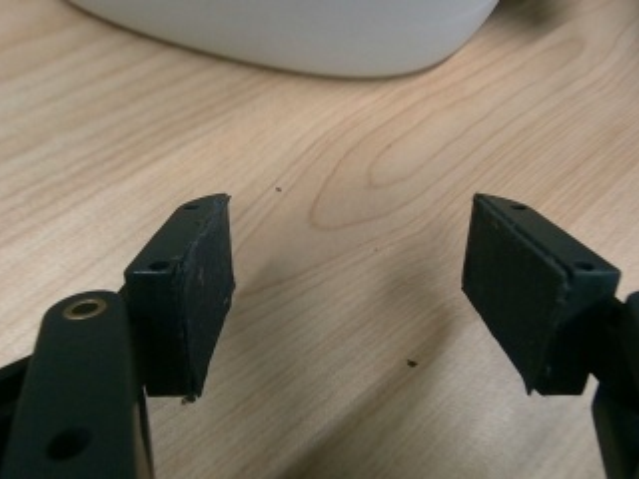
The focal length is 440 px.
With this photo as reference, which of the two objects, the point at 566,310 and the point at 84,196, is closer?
the point at 566,310

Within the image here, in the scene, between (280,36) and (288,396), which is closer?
(288,396)

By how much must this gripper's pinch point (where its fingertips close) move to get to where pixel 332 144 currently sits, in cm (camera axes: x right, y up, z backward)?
(-0.6, 3.2, -2.4)

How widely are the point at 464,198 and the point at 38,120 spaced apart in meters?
0.133

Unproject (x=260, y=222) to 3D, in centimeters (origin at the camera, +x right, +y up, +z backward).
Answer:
(-1.7, 0.5, -12.3)

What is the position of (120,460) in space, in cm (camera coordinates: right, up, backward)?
(-2.1, -2.3, -4.5)

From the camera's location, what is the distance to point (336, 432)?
10.1cm

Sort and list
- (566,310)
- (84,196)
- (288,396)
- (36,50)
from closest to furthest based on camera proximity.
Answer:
(566,310) < (288,396) < (84,196) < (36,50)

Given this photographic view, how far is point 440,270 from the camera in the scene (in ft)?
0.391

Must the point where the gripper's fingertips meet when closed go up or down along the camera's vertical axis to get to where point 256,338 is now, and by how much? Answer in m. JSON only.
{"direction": "down", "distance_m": 0.023}

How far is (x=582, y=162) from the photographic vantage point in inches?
5.41

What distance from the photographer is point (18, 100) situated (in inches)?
5.37

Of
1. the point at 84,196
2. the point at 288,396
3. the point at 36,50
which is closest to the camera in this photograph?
the point at 288,396

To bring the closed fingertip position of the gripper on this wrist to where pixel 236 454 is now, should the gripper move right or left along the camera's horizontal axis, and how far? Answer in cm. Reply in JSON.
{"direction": "left", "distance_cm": 2.9}

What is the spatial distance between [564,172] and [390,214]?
0.059 m

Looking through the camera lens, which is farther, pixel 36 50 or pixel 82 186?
pixel 36 50

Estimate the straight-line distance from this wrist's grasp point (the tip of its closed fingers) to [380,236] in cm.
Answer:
1.4

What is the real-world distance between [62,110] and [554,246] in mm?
142

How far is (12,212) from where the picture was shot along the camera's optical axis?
120 mm

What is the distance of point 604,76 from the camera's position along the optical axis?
154 mm

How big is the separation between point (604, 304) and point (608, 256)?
0.065 m

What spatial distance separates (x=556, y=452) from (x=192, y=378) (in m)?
0.085

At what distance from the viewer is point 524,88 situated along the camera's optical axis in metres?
0.150

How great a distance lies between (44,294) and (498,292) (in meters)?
0.110

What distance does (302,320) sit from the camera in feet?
0.366

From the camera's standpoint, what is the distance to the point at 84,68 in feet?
0.470

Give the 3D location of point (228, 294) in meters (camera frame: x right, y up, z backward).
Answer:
(-0.022, -0.013, -0.104)
